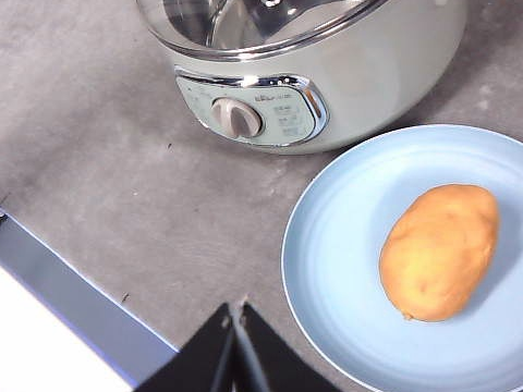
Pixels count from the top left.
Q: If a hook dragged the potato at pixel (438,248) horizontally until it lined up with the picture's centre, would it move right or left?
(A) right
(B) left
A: B
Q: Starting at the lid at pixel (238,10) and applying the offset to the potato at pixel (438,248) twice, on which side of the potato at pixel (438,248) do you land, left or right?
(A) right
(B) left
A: A
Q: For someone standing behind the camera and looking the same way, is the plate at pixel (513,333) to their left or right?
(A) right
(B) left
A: A
